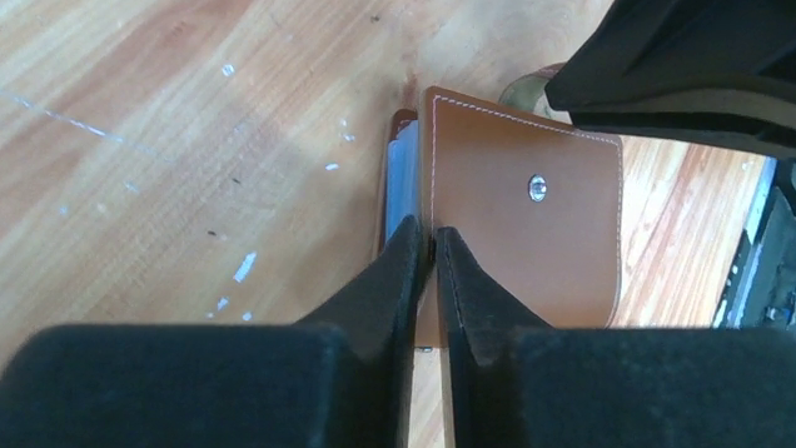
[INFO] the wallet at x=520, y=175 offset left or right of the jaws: 2.7 centimeters to the right
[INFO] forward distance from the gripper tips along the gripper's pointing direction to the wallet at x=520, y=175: 2.5 centimeters
